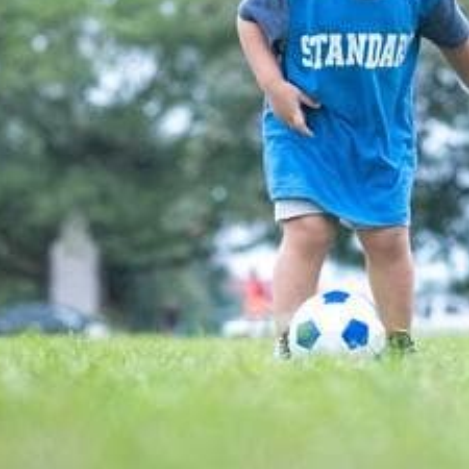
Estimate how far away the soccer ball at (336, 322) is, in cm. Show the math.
Edges: (288, 332), (383, 332)
Actual size ≈ 29.1 cm
Size in the image = 383 - 288 = 95 px
Focal length ≈ 1490 px
Depth = focal length * actual size / size in the image = 1490 * 29.1 / 95 = 456.4 cm
